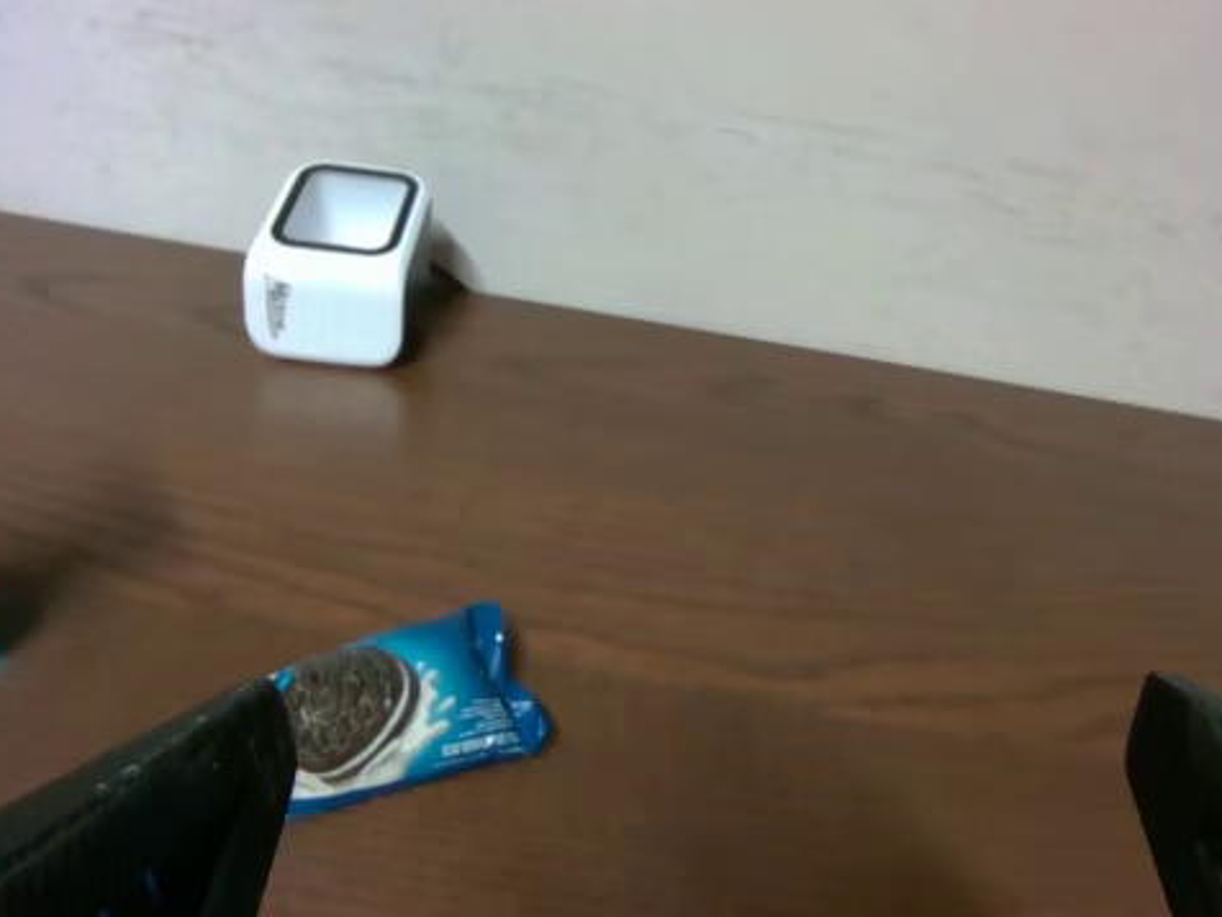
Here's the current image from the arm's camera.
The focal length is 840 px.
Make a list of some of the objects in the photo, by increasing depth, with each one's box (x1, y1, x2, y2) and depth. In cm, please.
- blue snack packet: [272, 604, 549, 819], 25.6 cm
- white plastic container: [244, 162, 429, 367], 45.9 cm

